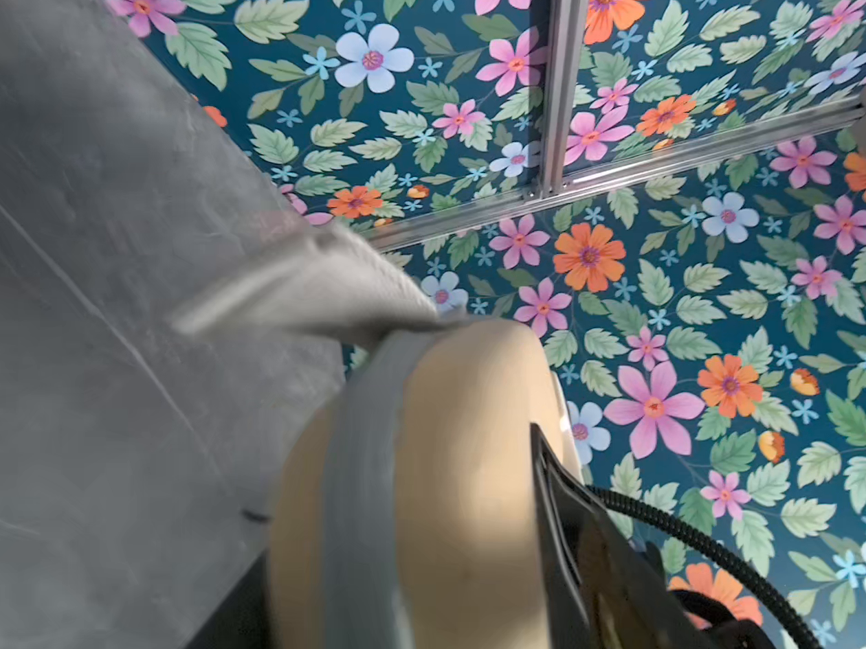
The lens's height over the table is 235mm.
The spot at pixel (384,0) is 206mm above the table.
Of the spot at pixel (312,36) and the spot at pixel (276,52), the spot at pixel (312,36) is higher.
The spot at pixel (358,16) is 178mm above the table.
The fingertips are 219mm off the table.
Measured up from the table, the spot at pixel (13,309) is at 0mm.
